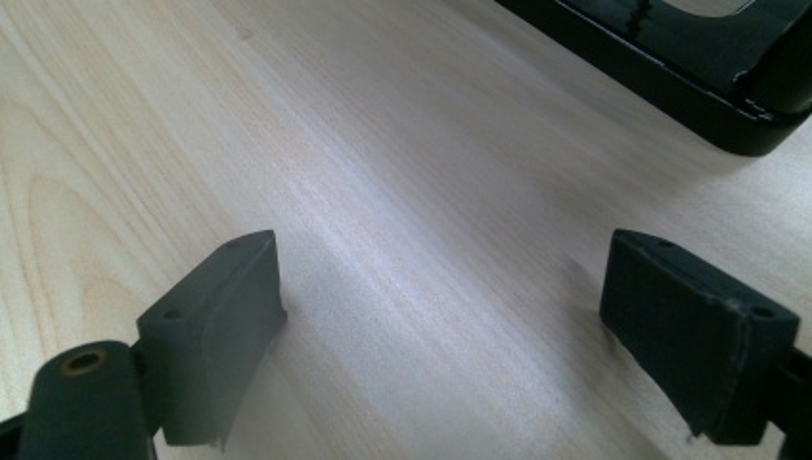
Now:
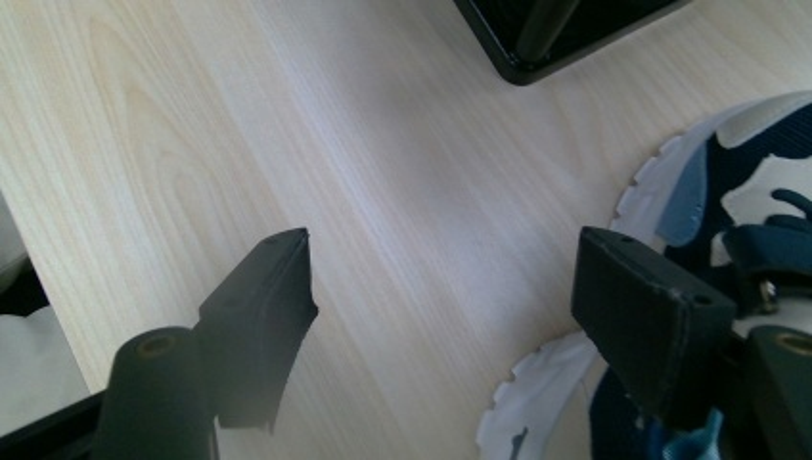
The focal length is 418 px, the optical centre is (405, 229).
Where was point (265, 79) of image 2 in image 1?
[340, 220]
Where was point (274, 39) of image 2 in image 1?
[344, 157]
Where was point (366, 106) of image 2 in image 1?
[529, 232]
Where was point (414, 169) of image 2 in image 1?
hidden
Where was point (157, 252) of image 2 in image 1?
out of view
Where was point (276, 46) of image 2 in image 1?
[349, 167]
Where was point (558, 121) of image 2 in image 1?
out of view
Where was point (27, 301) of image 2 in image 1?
out of view
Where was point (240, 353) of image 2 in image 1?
on the gripper
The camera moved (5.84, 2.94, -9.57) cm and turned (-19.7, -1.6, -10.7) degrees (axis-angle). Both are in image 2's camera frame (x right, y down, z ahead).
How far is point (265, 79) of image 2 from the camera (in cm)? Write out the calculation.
In image 1: (340, 220)
Lens distortion: small
Corrected for the turn = (340, 220) rotated by (19.7, 1.6, 10.7) degrees = (365, 58)
Parallax in x = 365 - 265 = 100 px
Pixels from centre = 365 - 405 = -40 px
Depth = (focal length * move right - pixels from centre * move ahead) / parallax = (418 * 5.84 - (-40) * (-9.57)) / 100 = (2441.12 - 382.8) / 100 = 2058.32 / 100 = 20.6 cm
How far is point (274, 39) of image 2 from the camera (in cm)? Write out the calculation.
In image 1: (344, 157)
Lens distortion: small
Corrected for the turn = (344, 157) rotated by (19.7, 1.6, 10.7) degrees = (379, -17)
Parallax in x = 379 - 274 = 105 px
Pixels from centre = 379 - 405 = -26 px
Depth = (focal length * move right - pixels from centre * move ahead) / parallax = (418 * 5.84 - (-26) * (-9.57)) / 105 = (2441.12 - 248.82) / 105 = 2192.3 / 105 = 20.9 cm
